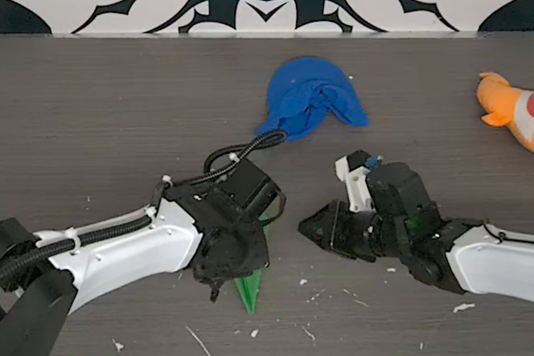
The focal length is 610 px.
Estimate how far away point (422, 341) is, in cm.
85.7
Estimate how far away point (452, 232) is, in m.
0.693
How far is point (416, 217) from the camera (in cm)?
72.7
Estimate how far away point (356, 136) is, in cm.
108.7
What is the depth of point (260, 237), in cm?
81.3
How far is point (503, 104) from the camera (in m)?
1.089
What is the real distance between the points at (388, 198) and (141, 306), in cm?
39.7
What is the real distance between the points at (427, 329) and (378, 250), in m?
0.183
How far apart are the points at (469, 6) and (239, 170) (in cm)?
75.4
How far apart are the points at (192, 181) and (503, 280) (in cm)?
35.0
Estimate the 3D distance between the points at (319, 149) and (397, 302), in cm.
30.3
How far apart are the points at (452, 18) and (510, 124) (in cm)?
31.1
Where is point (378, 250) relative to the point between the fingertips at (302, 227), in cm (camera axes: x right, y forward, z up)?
8.4, -12.6, -0.2
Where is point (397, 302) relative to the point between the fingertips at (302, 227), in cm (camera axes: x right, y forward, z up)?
13.7, -1.9, -10.5
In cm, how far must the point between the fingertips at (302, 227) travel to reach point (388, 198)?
20.5
